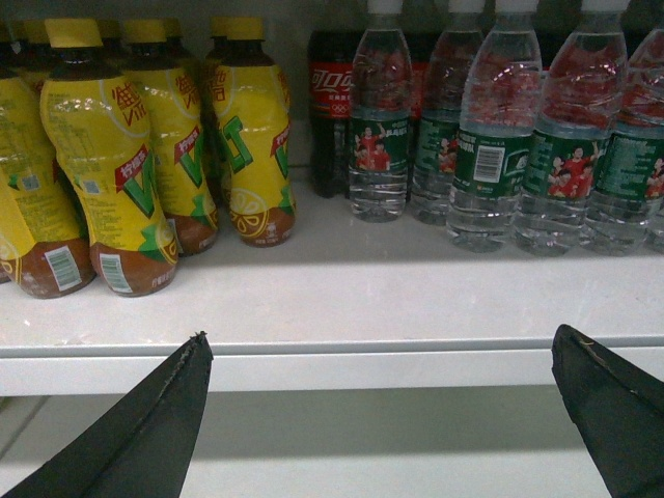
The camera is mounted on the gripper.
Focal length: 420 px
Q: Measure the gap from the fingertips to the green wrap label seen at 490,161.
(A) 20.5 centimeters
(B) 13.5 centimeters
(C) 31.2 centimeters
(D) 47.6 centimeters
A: (C) 31.2 centimeters
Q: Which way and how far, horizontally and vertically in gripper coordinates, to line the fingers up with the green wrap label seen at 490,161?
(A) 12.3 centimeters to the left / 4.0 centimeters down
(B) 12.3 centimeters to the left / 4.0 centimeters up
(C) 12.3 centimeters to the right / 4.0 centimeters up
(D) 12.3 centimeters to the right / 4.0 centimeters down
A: (D) 12.3 centimeters to the right / 4.0 centimeters down
